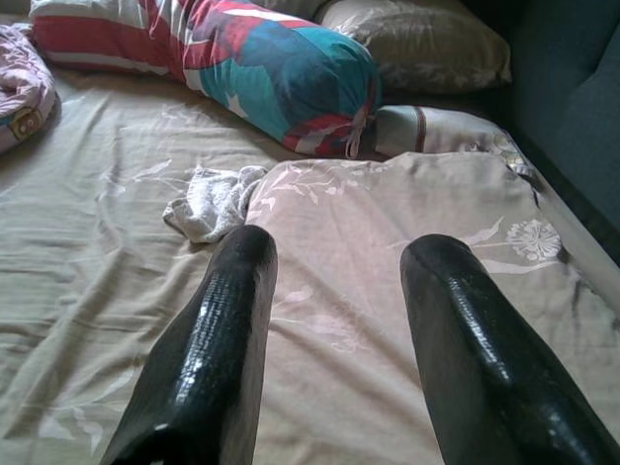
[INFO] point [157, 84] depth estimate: 34.8 inches
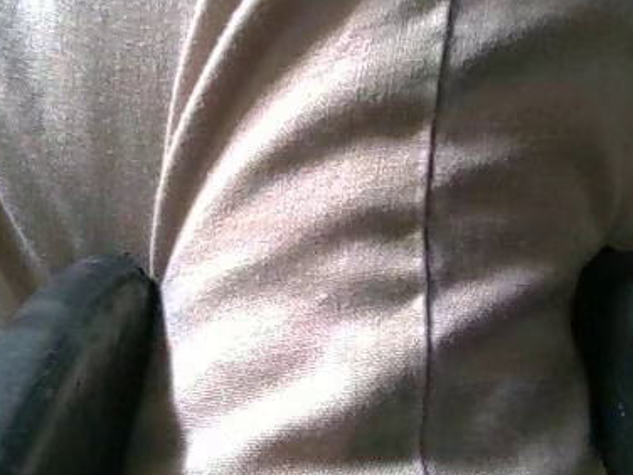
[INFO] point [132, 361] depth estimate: 3.4 inches
